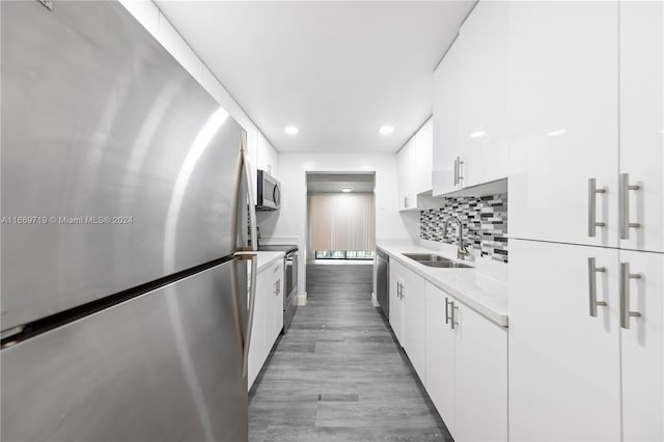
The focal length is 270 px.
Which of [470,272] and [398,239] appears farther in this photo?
[398,239]

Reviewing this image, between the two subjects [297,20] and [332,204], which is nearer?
[297,20]

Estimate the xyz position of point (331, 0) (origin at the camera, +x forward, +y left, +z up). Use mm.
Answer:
(1302, 2, 1052)

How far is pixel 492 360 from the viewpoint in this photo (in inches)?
41.8

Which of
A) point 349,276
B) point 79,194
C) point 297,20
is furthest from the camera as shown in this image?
point 349,276

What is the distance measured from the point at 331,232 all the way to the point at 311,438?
4.66 meters

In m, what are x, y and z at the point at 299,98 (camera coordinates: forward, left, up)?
(2.34, 0.28, 1.06)

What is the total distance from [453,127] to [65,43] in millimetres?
1676

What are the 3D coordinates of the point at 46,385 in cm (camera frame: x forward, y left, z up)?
(39, 40, -23)

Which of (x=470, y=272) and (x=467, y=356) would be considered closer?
(x=467, y=356)

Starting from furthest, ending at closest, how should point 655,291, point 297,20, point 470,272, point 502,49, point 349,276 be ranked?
point 349,276
point 470,272
point 297,20
point 502,49
point 655,291

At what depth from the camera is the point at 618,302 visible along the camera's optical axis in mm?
614

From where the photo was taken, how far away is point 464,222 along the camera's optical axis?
2.46m

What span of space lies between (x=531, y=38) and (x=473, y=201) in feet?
5.10

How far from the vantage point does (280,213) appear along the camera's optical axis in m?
4.07

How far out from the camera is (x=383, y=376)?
2.13 m

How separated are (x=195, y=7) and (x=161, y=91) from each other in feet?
3.61

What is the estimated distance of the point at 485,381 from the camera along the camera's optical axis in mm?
1104

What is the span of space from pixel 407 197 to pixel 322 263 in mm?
3472

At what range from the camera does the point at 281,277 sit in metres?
2.79

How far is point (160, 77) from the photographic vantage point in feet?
1.99

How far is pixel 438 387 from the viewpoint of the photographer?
1.55 m

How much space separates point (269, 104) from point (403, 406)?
258 cm
